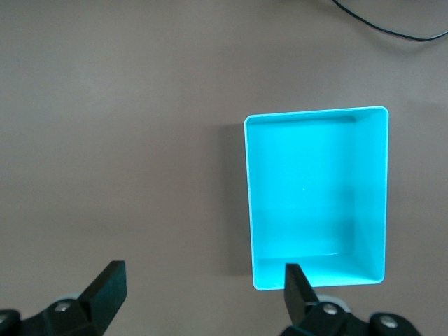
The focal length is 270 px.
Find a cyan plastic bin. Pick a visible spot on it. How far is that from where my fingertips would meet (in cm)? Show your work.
Where the fingertips would meet: pixel (207, 267), depth: about 16.4 cm
Cyan plastic bin: pixel (316, 162), depth: about 56.7 cm
Ahead = object depth - fingertip depth = 56.7 - 16.4 = 40.3 cm
Right of the fingertips: about 20.1 cm
Down from the fingertips: about -7.3 cm
Straight-line distance = sqrt(ahead^2 + right^2 + down^2) = sqrt(40.3^2 + 20.1^2 + (-7.3)^2) = 45.6 cm
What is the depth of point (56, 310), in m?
0.10
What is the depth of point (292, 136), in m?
0.56
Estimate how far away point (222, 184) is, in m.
0.58
